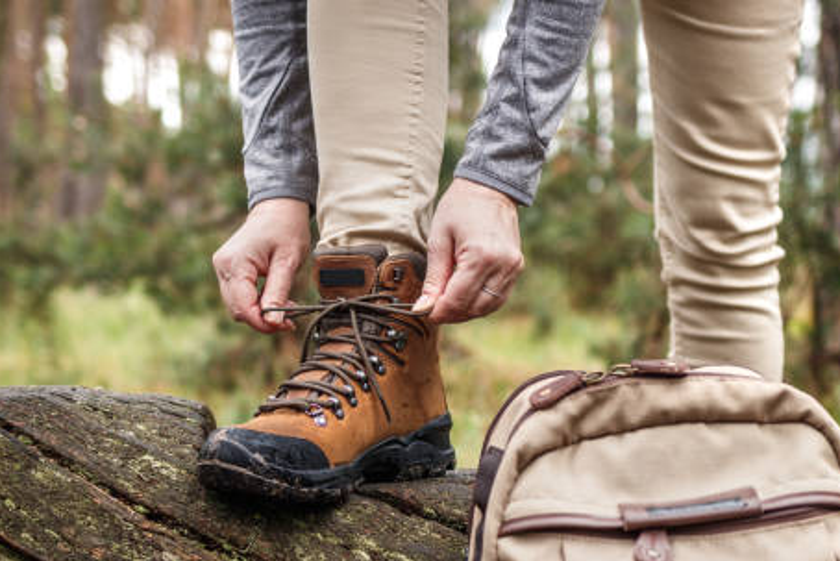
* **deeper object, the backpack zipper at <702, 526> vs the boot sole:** the boot sole
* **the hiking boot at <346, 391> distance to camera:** 95 cm
